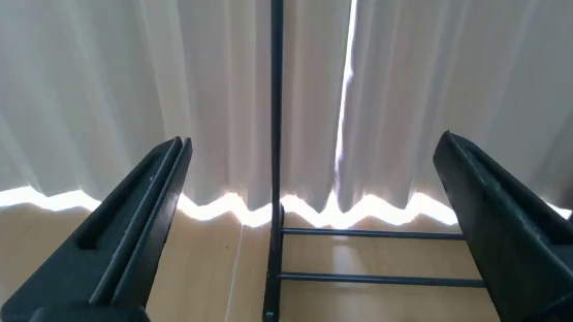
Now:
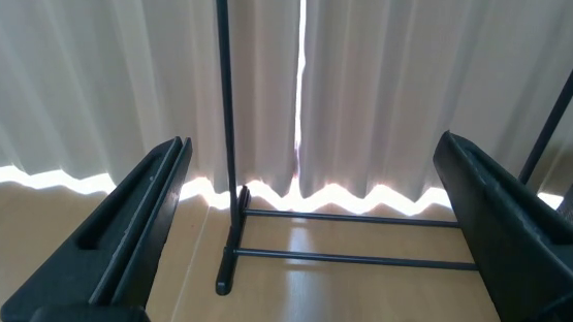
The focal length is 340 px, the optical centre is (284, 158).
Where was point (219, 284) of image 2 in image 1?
[267, 313]
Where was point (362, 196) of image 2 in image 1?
[402, 207]
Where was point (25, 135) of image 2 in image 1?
[43, 154]
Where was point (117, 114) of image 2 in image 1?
[143, 130]
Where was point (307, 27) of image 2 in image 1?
[355, 34]
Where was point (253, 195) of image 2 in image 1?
[287, 211]
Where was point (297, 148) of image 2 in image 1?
[338, 158]
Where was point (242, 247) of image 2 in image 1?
[283, 270]
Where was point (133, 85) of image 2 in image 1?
[161, 99]
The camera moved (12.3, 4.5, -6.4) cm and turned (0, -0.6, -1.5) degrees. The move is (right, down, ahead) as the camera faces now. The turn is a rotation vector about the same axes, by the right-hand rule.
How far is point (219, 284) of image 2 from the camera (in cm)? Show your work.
Same point in image 1: (267, 313)
Lens distortion: small
Without the rotation = (267, 313) rotated by (0, 0.6, 1.5) degrees = (267, 312)
Shift in x = 267 - 219 = 48 px
Pixels from centre = 267 - 284 = -17 px
Depth = (focal length · move right - pixels from centre · move ahead) / shift = (340 · 12.3 - (-17) · (-6.4)) / 48 = (4182 - 108.8) / 48 = 4073.2 / 48 = 84.9 cm
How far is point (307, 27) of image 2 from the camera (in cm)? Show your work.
Same point in image 1: (355, 34)
Lens distortion: small
Without the rotation = (355, 34) rotated by (0, 0.6, 1.5) degrees = (362, 36)
Shift in x = 362 - 307 = 55 px
Pixels from centre = 362 - 284 = 78 px
Depth = (focal length · move right - pixels from centre · move ahead) / shift = (340 · 12.3 - 78 · (-6.4)) / 55 = (4182 - (-499.2)) / 55 = 4681.2 / 55 = 85.1 cm
